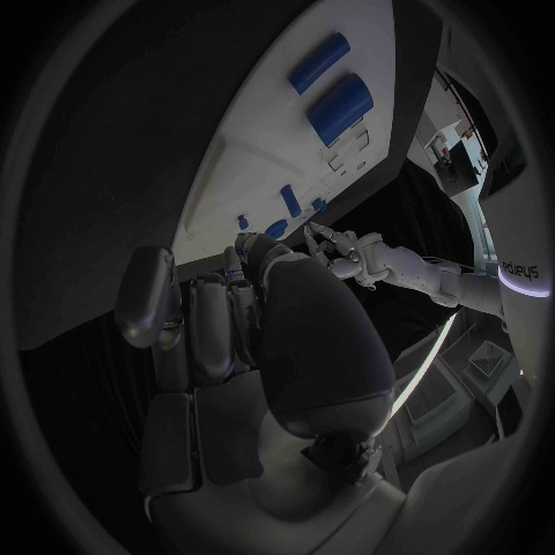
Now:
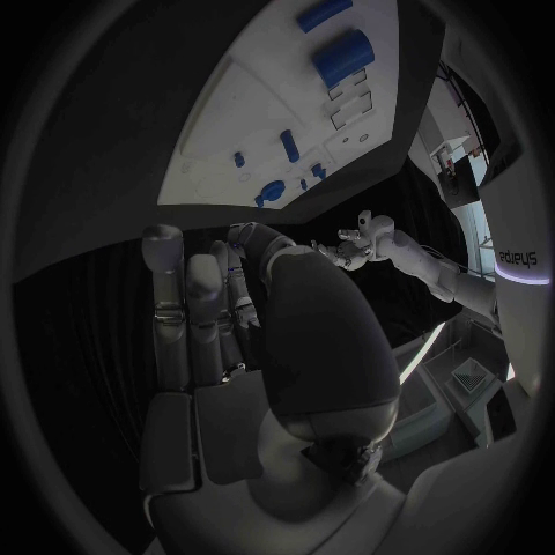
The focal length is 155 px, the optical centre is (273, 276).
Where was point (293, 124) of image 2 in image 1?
[291, 178]
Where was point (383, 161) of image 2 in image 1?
[380, 174]
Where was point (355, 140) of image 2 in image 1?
[353, 169]
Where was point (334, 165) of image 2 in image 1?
[333, 193]
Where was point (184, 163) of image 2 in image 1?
[190, 233]
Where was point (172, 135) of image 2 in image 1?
[175, 213]
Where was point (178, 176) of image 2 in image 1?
[185, 243]
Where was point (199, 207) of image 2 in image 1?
[207, 258]
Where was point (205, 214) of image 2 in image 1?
[213, 262]
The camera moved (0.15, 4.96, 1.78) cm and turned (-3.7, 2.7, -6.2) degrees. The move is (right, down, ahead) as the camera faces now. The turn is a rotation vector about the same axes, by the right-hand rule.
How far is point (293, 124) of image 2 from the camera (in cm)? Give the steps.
Match in image 1: (291, 178)
Lens distortion: too large to triangulate
Estimated depth ≈ 17.4 cm
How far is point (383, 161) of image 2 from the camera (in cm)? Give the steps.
Match in image 1: (380, 174)
Lens distortion: too large to triangulate
Estimated depth ≈ 40.4 cm
